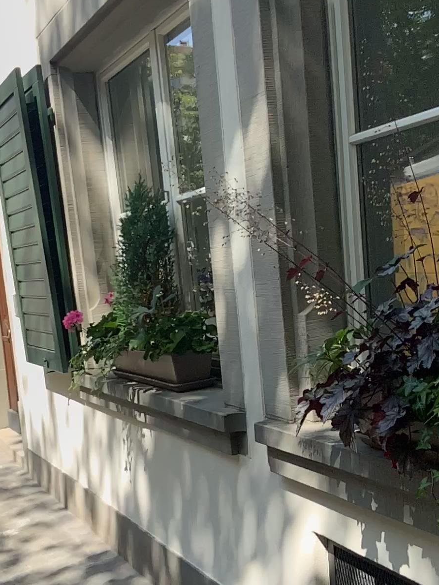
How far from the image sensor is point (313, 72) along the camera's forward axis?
2.18 meters

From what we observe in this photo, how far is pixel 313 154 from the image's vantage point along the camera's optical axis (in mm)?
2187

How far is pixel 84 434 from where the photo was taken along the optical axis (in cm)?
410

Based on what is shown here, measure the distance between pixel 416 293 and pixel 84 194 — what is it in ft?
8.50

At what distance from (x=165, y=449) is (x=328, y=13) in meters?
1.76

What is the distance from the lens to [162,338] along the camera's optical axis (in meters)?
3.04

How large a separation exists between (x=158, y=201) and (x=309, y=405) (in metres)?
1.85

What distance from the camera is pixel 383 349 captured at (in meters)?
1.79

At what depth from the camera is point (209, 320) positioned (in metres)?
3.01

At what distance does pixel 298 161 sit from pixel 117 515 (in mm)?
2204

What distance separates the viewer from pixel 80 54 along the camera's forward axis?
3.68m

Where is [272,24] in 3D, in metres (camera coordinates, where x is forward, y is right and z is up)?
(2.17, 0.14, 0.71)

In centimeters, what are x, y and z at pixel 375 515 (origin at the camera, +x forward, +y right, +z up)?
(185, 37, -53)

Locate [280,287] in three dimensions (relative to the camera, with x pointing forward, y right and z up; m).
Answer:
(2.24, 0.17, 0.02)

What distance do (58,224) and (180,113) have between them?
1157 millimetres

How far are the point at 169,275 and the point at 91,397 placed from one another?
0.79 meters

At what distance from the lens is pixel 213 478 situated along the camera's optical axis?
2.73 meters

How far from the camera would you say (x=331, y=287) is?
1970 millimetres
